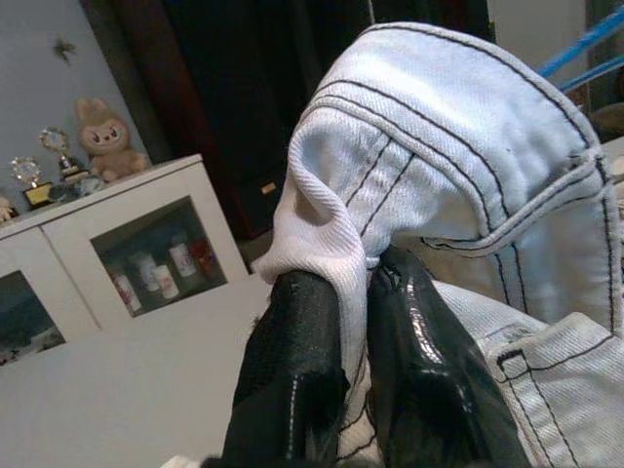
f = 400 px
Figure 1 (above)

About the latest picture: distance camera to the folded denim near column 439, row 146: 85 mm
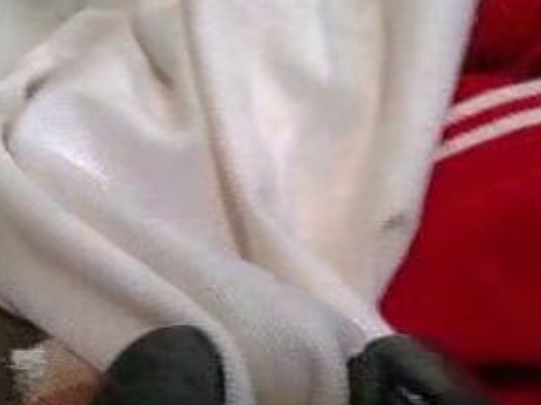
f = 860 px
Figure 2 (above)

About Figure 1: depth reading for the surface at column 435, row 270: 106 mm
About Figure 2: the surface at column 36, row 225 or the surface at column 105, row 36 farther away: the surface at column 105, row 36
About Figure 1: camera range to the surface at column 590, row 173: 86 mm
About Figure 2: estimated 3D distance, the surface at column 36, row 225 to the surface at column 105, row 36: 56 mm
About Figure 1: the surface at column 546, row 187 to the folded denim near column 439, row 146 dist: 28 mm
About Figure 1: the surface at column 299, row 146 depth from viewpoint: 89 mm
